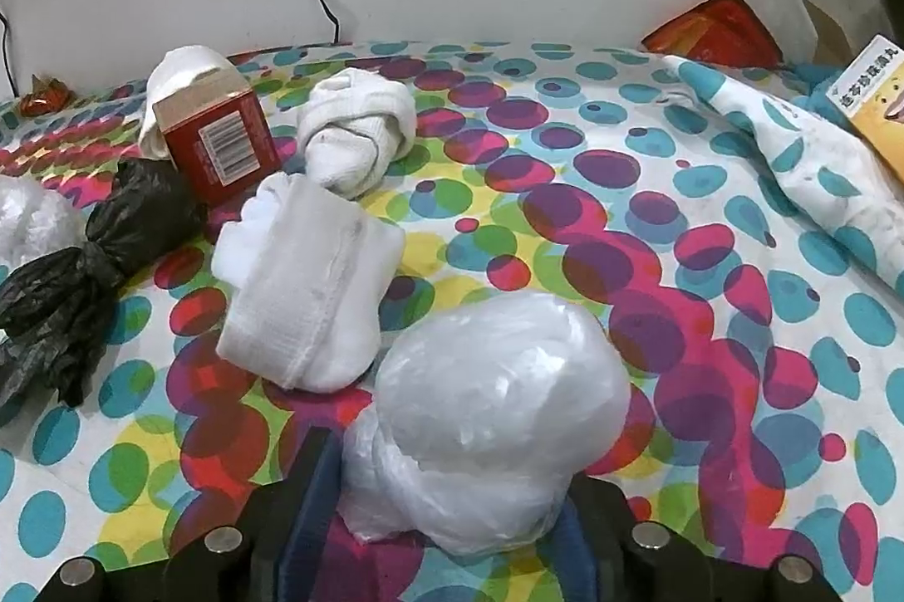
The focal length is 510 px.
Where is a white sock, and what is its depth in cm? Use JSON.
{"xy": [307, 266], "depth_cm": 12.6}
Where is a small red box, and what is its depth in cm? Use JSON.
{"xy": [215, 130], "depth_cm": 19.1}
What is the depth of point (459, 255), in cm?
17.3
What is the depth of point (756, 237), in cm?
15.6
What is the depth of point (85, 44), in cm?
32.6
